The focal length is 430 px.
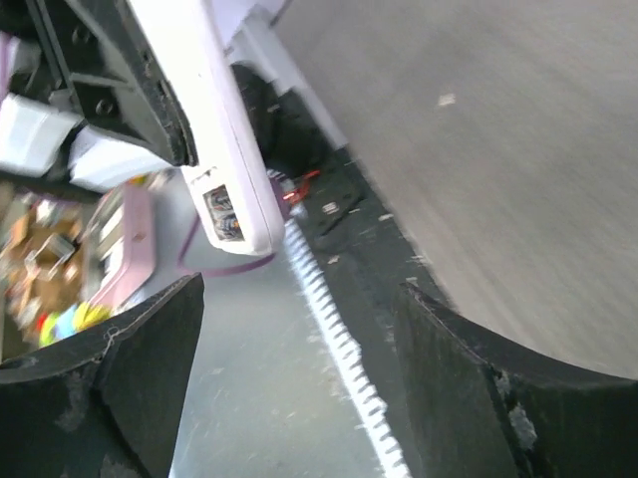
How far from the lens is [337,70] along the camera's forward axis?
0.49 meters

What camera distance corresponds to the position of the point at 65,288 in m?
3.02

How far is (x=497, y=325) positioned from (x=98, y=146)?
43.1 centimetres

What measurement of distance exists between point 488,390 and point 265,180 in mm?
95

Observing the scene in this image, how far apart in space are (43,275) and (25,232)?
45.7cm

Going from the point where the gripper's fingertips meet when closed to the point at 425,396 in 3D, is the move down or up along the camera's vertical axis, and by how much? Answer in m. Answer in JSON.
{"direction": "down", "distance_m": 0.023}

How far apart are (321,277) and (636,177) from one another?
0.894ft

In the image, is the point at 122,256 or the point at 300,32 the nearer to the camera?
the point at 300,32

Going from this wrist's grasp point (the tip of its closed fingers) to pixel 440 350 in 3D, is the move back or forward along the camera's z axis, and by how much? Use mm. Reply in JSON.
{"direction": "back", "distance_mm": 50}

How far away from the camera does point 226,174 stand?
142 millimetres

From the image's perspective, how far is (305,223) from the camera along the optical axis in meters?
0.47

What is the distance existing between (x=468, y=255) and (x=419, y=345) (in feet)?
0.80

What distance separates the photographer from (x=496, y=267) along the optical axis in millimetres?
324

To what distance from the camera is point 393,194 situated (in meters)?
0.40

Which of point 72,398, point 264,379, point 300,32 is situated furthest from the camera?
point 300,32

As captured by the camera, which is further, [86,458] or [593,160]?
[593,160]

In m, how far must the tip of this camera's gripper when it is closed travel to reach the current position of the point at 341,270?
0.28

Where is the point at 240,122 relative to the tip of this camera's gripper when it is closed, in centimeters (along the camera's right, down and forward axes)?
(-1.7, -5.5, -1.0)

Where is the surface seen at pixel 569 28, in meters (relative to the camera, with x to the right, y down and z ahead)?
(0.182, -0.153, 0.317)

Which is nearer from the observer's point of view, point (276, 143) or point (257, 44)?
point (276, 143)

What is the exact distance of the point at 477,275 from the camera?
13.16 inches

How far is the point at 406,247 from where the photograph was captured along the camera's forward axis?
1.253 feet

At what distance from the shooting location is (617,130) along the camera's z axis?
0.934 feet

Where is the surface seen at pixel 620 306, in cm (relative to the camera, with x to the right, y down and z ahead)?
(18.4, 4.1, 26.7)

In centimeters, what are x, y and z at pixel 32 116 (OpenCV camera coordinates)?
(-23.1, -9.9, 33.6)

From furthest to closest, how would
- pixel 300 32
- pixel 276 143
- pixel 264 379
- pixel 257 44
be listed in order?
pixel 257 44 > pixel 300 32 > pixel 264 379 > pixel 276 143

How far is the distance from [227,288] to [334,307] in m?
0.19
